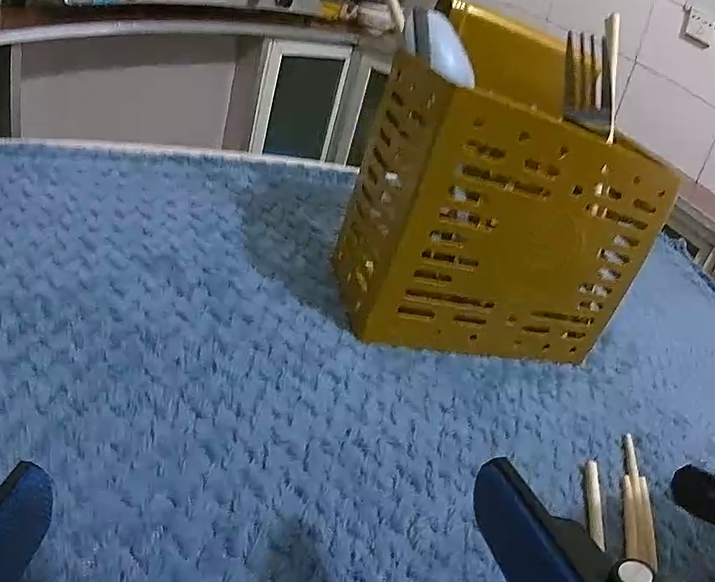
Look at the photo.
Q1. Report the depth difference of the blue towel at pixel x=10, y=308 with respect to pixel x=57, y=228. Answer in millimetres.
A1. -58

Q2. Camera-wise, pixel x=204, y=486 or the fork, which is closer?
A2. pixel x=204, y=486

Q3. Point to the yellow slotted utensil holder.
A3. x=503, y=233

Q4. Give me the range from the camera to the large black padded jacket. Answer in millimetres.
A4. no large black padded jacket in view

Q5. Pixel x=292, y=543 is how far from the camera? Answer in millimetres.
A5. 154

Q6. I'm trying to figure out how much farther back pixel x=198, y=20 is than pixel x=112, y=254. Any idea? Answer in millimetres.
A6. 678

